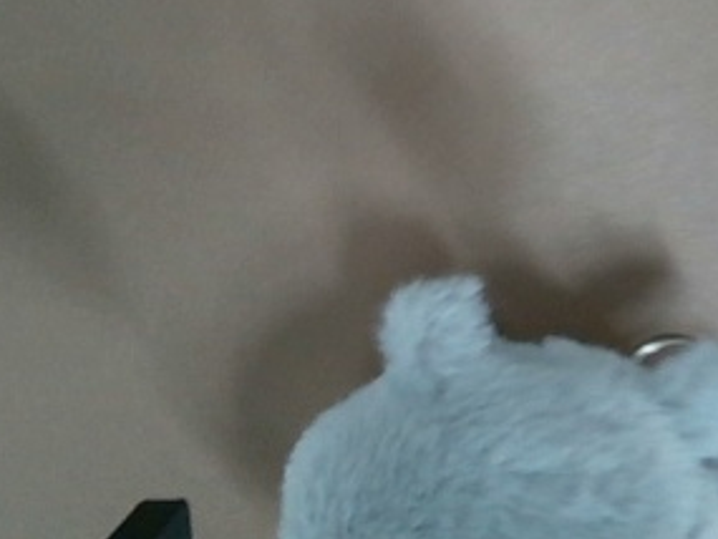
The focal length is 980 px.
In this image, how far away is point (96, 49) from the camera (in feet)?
0.663

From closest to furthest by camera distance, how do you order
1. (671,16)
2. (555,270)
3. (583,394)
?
(583,394), (671,16), (555,270)

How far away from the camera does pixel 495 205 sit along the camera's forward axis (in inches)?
8.45

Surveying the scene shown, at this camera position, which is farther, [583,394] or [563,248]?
[563,248]

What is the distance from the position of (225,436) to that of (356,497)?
0.069 meters

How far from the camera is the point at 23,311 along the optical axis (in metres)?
0.222

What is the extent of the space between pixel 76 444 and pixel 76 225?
0.051 metres

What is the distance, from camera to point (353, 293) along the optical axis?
0.727 feet

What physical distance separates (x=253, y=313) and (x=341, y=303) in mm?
19

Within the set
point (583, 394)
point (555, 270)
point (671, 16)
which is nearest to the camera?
point (583, 394)

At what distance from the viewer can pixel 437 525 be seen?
0.552 ft

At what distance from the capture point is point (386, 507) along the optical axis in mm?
170

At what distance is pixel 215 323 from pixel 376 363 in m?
0.037

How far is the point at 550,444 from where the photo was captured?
0.556 feet

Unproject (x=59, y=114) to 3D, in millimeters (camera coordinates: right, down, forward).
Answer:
(-59, -31, 207)

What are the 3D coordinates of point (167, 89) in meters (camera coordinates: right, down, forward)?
(-0.038, -0.037, 0.205)

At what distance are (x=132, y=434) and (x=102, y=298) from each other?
0.033 m

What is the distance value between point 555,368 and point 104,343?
102mm

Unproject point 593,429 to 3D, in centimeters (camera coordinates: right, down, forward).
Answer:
(4.1, 2.8, 17.0)

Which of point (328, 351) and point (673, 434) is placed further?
point (328, 351)

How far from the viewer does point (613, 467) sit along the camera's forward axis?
0.550ft

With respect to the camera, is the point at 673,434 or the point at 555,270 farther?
the point at 555,270

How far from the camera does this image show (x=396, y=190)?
0.213m
